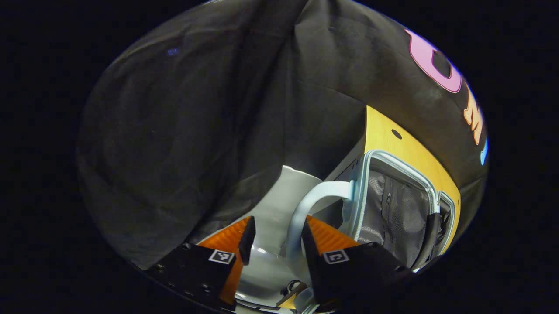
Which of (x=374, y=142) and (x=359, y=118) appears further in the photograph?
(x=359, y=118)

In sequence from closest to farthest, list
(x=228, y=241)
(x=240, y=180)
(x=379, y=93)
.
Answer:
1. (x=228, y=241)
2. (x=379, y=93)
3. (x=240, y=180)

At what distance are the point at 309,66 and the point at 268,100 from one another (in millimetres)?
228

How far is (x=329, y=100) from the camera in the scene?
1.659ft

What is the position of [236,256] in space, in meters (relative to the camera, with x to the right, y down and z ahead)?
(-0.026, 0.067, 0.063)

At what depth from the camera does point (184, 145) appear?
25.0 cm

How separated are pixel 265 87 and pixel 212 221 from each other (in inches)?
28.71

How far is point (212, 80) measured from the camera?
21.4 cm

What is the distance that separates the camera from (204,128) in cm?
28.4

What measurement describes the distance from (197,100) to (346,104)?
534 mm

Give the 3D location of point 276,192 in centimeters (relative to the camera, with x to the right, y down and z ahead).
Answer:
(-1.9, 24.6, 90.4)

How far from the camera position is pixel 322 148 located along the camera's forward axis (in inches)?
28.93

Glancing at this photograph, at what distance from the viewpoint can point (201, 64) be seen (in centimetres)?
16.4

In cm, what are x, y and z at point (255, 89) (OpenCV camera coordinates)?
(-7.4, -25.1, 38.6)

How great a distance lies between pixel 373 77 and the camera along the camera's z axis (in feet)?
1.145

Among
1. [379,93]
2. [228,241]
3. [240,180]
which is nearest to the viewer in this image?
[228,241]

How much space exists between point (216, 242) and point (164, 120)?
23.6cm

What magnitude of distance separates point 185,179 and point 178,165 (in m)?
0.059

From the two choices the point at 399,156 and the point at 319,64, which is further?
the point at 319,64

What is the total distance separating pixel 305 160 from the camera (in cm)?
86.9

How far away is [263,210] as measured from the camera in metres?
0.836

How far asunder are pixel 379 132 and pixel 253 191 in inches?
26.77
